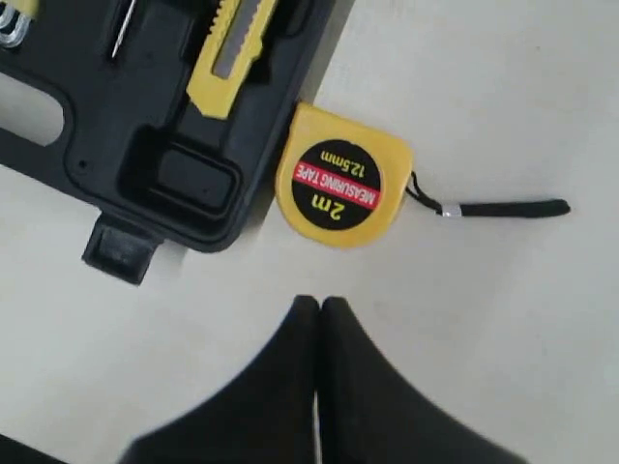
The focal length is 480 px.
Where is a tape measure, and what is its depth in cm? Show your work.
Position in the image: (344, 171)
Edge pixels: (282, 161), (400, 205)
Apparent size = sqrt((400 - 282)^2 + (205 - 161)^2) = 126 px
Physical size: about 5.6 cm
Distance from the camera = focal length * physical size / apparent size = 480 * 5.6 / 126 = 21.3 cm
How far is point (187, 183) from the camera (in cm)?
23.2
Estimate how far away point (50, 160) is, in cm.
21.4
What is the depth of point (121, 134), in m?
0.21
